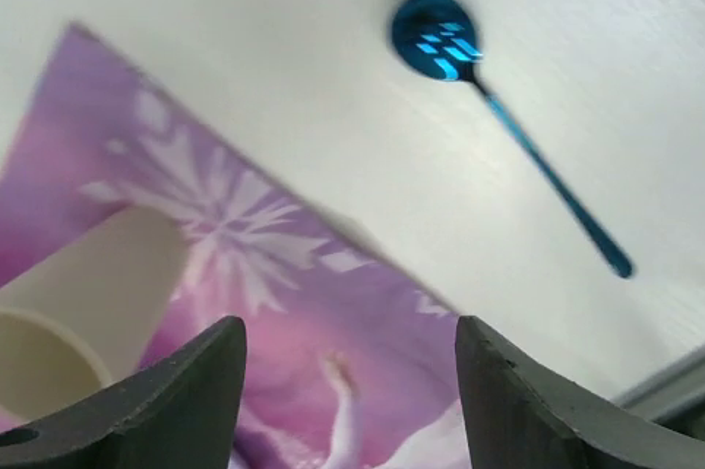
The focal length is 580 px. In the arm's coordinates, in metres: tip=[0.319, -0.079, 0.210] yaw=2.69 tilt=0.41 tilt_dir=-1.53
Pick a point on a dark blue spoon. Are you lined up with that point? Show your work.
Dark blue spoon: pixel (432, 29)
Going straight down, the gripper lands at: (423, 115)
Offset right in the image ≈ 0.005 m
Offset up in the image ≈ 0.050 m
Image right, in the arm's axes = (cos(yaw), sin(yaw)) = (cos(2.69), sin(2.69)) = (-0.900, 0.436)
Image up, in the arm's axes = (-sin(yaw), cos(yaw)) = (-0.436, -0.900)
Move = offset right × image right + offset up × image up = 0.005 × (-0.900, 0.436) + 0.050 × (-0.436, -0.900) = (-0.026, -0.043) m
Target = tip + move = (0.319, -0.079) + (-0.026, -0.043) = (0.293, -0.122) m
Length of the move = √((-0.026)² + (-0.043)²) = 0.050 m
Lined up (within 0.02 m)? 0.050 ≥ 0.02, so no
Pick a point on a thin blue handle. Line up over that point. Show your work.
Thin blue handle: pixel (612, 252)
Going straight down, the gripper lands at: (423, 115)
Offset right in the image ≈ 0.116 m
Offset up in the image ≈ -0.075 m
Image right, in the arm's axes = (cos(yaw), sin(yaw)) = (cos(2.69), sin(2.69)) = (-0.900, 0.436)
Image up, in the arm's axes = (-sin(yaw), cos(yaw)) = (-0.436, -0.900)
Move = offset right × image right + offset up × image up = 0.116 × (-0.900, 0.436) + (-0.075) × (-0.436, -0.900) = (-0.072, 0.118) m
Target = tip + move = (0.319, -0.079) + (-0.072, 0.118) = (0.247, 0.039) m
Length of the move = √((-0.072)² + 0.118²) = 0.138 m
Already lined up (within 0.02 m)? 0.138 ≥ 0.02, so no
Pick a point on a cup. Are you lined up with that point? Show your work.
Cup: pixel (62, 332)
Going straight down, the gripper lands at: (423, 115)
Offset right in the image ≈ -0.151 m
Offset up in the image ≈ -0.076 m
Image right, in the arm's axes = (cos(yaw), sin(yaw)) = (cos(2.69), sin(2.69)) = (-0.900, 0.436)
Image up, in the arm's axes = (-sin(yaw), cos(yaw)) = (-0.436, -0.900)
Move = offset right × image right + offset up × image up = -0.151 × (-0.900, 0.436) + (-0.076) × (-0.436, -0.900) = (0.169, 0.003) m
Target = tip + move = (0.319, -0.079) + (0.169, 0.003) = (0.488, -0.076) m
Length of the move = √(0.169² + 0.003²) = 0.169 m
Lined up (within 0.02 m)? 0.169 ≥ 0.02, so no
